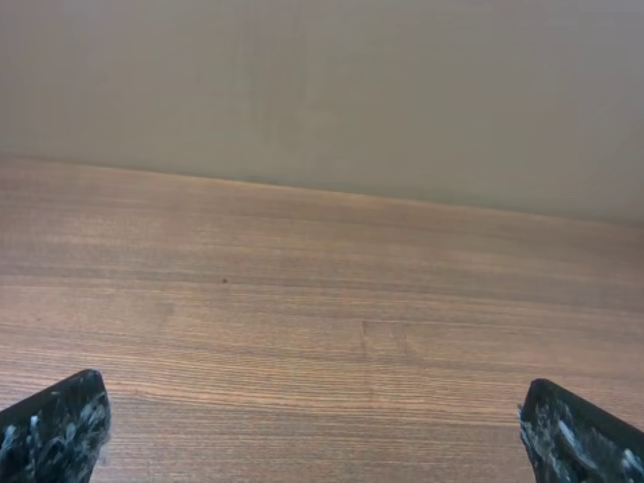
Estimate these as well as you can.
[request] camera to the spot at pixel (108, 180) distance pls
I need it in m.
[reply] 0.569 metres
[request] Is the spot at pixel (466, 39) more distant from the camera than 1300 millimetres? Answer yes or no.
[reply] No
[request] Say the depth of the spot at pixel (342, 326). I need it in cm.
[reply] 37.9 centimetres
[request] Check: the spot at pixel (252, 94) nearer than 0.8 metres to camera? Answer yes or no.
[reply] Yes
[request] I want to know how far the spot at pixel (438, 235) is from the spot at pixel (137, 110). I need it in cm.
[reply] 42.7 centimetres
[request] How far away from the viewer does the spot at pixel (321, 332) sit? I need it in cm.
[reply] 37.0 centimetres
